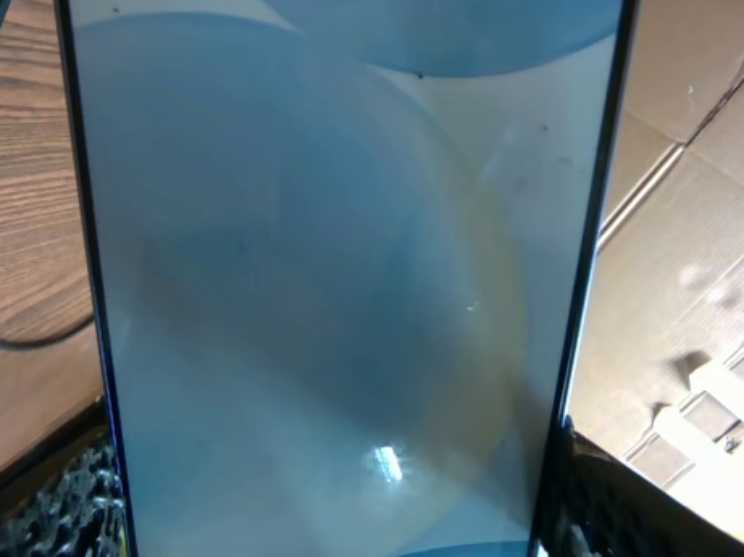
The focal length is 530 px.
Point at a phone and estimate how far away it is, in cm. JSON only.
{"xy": [346, 128], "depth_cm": 6.6}
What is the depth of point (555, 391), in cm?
7.8
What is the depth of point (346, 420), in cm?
7.9
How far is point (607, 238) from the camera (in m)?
0.893
